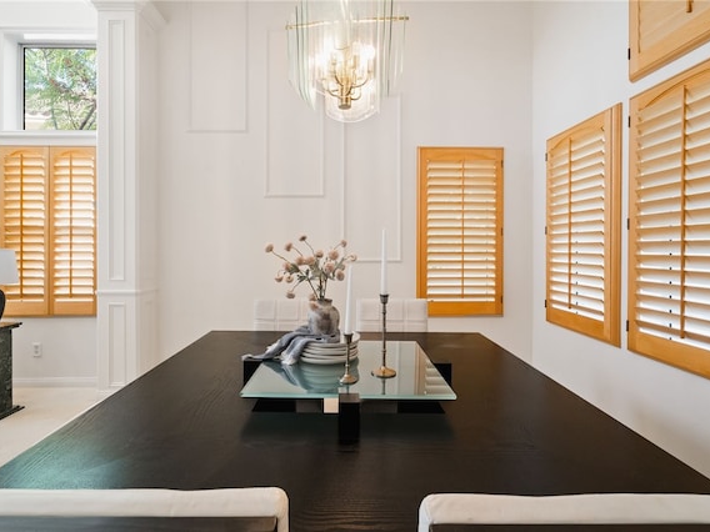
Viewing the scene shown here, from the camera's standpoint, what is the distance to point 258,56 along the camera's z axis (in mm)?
3926

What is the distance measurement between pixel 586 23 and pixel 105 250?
3593 mm

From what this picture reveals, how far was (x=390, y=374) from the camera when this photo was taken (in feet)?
5.24

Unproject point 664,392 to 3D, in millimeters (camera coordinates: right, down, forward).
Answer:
(1441, 591, 2308)

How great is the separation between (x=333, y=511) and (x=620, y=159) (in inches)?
98.3

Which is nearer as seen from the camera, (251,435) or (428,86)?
(251,435)

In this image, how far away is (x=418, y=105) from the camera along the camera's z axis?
3956mm

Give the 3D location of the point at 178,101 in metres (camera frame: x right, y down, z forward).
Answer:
(-1.41, -1.31, 3.93)

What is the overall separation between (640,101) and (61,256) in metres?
4.21

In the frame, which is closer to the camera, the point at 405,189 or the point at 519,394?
the point at 519,394

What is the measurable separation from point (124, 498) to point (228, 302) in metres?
3.48

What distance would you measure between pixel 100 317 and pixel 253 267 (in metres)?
1.17

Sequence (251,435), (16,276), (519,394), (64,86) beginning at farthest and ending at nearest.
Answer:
(64,86), (16,276), (519,394), (251,435)

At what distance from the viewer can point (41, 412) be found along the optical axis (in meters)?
3.53

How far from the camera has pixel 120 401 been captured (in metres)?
1.50

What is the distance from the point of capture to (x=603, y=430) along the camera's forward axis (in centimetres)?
126

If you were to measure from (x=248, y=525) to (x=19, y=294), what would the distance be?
4.39m

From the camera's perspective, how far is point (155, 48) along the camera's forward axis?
3885mm

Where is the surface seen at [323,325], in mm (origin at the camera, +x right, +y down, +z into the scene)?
(-126, 235, 1958)

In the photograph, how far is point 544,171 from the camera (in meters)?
3.74

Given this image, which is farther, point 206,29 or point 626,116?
point 206,29

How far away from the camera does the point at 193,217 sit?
12.9 ft

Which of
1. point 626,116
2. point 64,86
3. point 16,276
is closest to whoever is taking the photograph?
point 626,116
